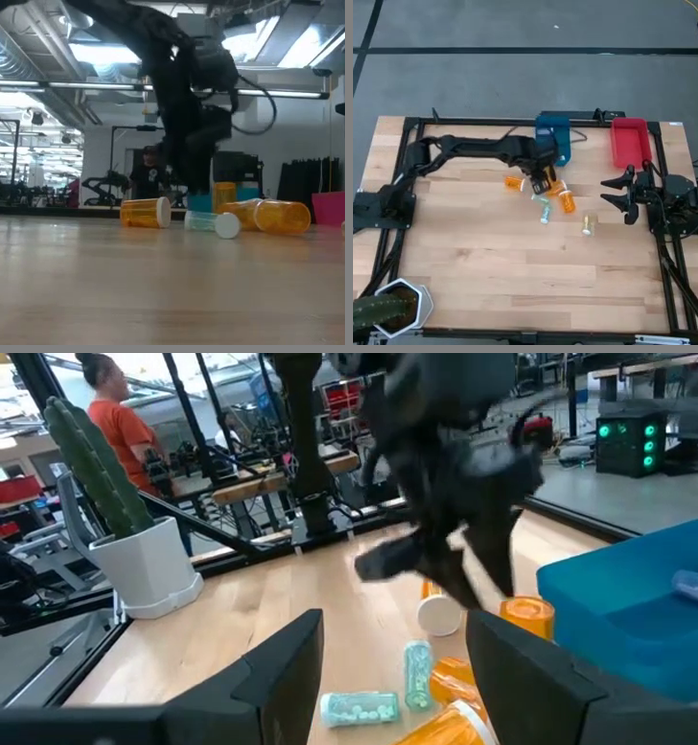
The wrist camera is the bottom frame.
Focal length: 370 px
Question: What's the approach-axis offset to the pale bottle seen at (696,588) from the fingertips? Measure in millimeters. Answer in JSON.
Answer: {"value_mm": 215}

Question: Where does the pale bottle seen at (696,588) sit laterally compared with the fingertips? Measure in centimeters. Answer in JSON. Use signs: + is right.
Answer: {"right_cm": 29.4}

